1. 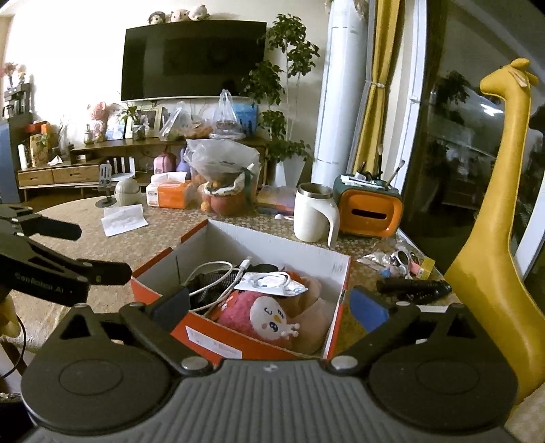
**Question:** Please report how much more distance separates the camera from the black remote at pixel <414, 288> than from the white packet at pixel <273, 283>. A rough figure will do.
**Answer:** approximately 4 inches

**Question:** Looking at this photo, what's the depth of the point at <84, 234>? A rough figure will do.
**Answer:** approximately 22 inches

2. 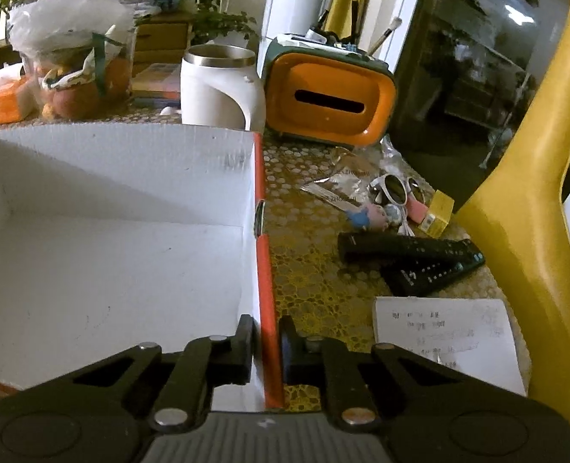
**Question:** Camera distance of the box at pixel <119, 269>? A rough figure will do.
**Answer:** approximately 9 inches

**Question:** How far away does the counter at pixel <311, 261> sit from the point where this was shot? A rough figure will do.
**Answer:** approximately 12 inches

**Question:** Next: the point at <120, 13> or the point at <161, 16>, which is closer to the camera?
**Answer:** the point at <120, 13>

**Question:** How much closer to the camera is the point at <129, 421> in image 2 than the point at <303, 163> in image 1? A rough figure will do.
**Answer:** 75 inches

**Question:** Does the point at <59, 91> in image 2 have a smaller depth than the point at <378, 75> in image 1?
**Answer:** yep

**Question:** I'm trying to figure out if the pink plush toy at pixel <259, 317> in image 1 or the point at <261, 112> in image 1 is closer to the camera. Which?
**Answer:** the pink plush toy at pixel <259, 317> in image 1

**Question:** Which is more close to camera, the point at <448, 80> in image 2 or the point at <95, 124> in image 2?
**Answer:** the point at <95, 124> in image 2

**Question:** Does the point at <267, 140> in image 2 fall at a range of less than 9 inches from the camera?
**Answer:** nope

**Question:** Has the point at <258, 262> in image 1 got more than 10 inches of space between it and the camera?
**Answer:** yep

